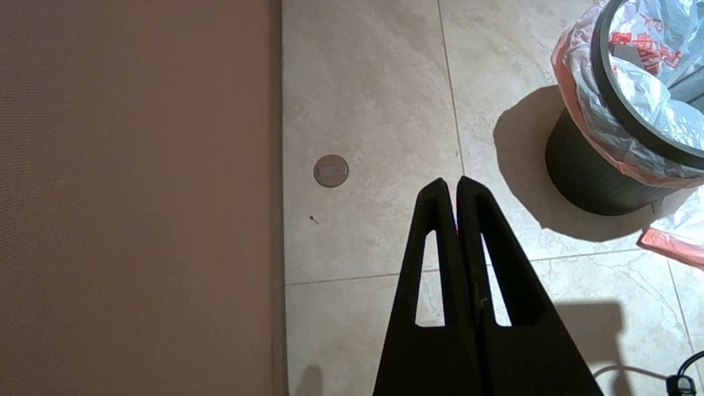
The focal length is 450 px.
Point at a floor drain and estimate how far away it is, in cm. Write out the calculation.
Position in the image: (329, 168)
Edges: (313, 170), (348, 170)
Size in the image = 348 - 313 = 35 px
Real size ≈ 5.8 cm
Distance = focal length × real size / size in the image = 450 × 5.8 / 35 = 74.6 cm
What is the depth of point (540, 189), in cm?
72.3
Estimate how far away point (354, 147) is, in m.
0.759
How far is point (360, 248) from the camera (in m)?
0.697
